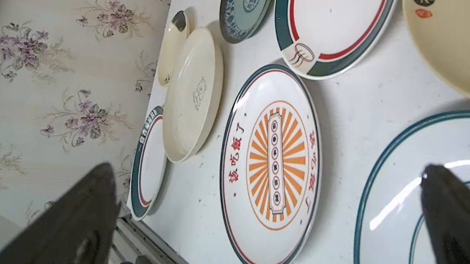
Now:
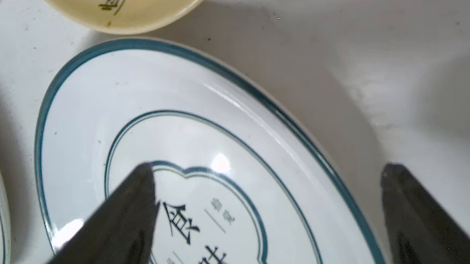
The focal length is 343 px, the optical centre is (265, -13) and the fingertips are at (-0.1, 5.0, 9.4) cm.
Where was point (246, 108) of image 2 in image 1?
out of view
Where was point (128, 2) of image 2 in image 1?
out of view
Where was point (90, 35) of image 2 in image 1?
[458, 102]
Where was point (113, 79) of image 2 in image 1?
[468, 141]
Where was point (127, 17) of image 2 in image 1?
out of view
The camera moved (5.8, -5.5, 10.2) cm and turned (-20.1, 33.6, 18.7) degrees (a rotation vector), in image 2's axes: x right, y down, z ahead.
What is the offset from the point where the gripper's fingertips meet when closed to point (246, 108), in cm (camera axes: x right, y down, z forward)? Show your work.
Same point in image 1: out of view, so can't triangulate
Estimated depth ≈ 11.8 cm
Right of the camera ≈ -0.6 cm
Down from the camera ≈ 3.9 cm
From the fingertips = (right, down, depth) − fingertips = (-0.6, 3.9, 11.8) − (-0.1, 5.0, 9.4) = (-0.5, -1.1, 2.4) cm
Between the fingers? no
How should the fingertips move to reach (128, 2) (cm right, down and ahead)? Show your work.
Same point in image 1: out of view, so can't triangulate
Estimated depth ≈ 13.7 cm
Right of the camera = (x − centre x) × depth / focal length = (128 − 265) × 13.7 / 343 = -5.5 cm
Down from the camera = (y − centre y) × depth / focal length = (2 − (-13)) × 13.7 / 343 = 0.6 cm
From the fingertips = (right, down, depth) − fingertips = (-5.5, 0.6, 13.7) − (-0.1, 5.0, 9.4) = (-5.4, -4.4, 4.3) cm
Between the fingers? no
